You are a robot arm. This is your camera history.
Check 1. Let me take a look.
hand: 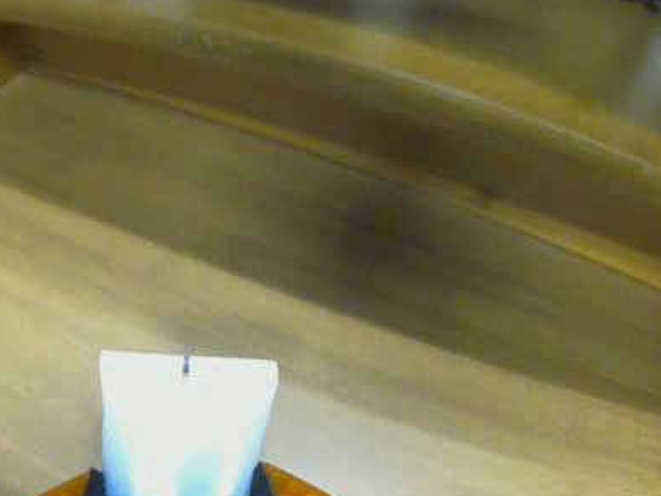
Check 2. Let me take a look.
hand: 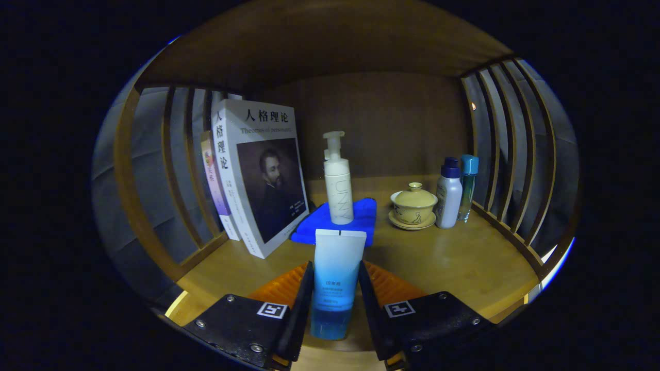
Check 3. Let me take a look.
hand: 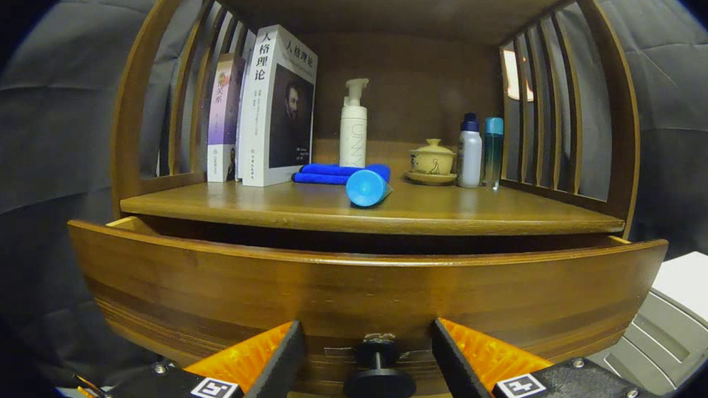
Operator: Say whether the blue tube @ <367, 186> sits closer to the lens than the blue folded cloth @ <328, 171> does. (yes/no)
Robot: Yes.
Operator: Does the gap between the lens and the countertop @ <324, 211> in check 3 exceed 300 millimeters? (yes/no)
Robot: No.
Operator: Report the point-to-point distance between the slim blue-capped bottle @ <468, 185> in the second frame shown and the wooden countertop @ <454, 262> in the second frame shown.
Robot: Roughly 159 millimeters in a straight line.
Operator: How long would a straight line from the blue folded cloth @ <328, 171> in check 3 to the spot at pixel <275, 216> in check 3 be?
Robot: Estimated: 205 millimeters.
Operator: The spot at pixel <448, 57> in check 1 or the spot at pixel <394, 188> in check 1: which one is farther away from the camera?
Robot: I think the spot at pixel <394, 188> in check 1.
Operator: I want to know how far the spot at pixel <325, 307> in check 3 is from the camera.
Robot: Approximately 137 millimeters.
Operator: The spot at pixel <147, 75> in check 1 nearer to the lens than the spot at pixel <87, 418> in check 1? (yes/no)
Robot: No.
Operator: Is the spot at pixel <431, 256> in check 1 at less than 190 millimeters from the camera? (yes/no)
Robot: No.
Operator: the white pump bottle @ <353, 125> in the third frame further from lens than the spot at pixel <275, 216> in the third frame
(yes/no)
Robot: Yes.
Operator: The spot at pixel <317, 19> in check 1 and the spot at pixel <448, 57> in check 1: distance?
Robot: My estimate is 41 millimeters.
